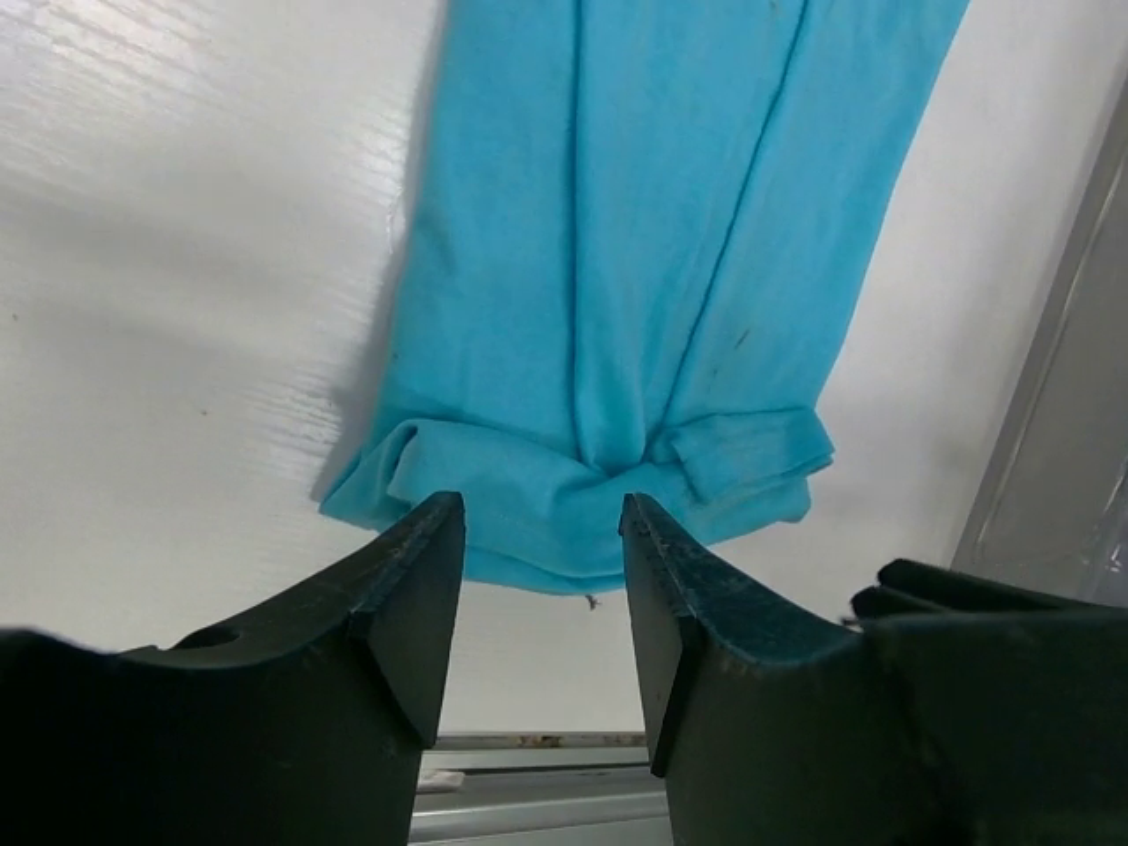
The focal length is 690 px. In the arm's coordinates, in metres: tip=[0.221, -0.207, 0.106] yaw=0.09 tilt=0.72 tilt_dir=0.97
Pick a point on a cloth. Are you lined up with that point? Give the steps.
Cloth: pixel (656, 189)
Spot straight below the gripper: (415, 398)
Error right in the image ≈ 0.092 m
Error up in the image ≈ 0.063 m
Image right, in the arm's axes = (cos(yaw), sin(yaw)) = (cos(0.09), sin(0.09)) = (0.996, 0.090)
Image up, in the arm's axes = (-sin(yaw), cos(yaw)) = (-0.090, 0.996)
Move = error right × image right + error up × image up = 0.092 × (0.996, 0.090) + 0.063 × (-0.090, 0.996) = (0.086, 0.071) m
Target = tip + move = (0.221, -0.207) + (0.086, 0.071) = (0.307, -0.136) m
Distance to move = √(0.086² + 0.071²) = 0.112 m
Lined up (within 0.02 m)? 0.112 ≥ 0.02, so no
